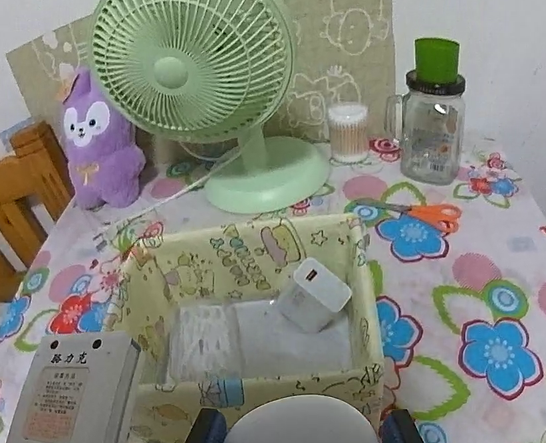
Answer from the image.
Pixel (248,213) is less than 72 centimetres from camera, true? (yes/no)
yes
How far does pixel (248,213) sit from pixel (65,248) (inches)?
Around 11.0 inches, point to point.
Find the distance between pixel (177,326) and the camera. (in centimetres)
Maybe 37.1 centimetres.
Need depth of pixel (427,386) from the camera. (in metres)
About 0.296 metres from the camera.
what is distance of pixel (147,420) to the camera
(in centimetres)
Maybe 25.4 centimetres.
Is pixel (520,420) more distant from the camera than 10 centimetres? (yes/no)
yes
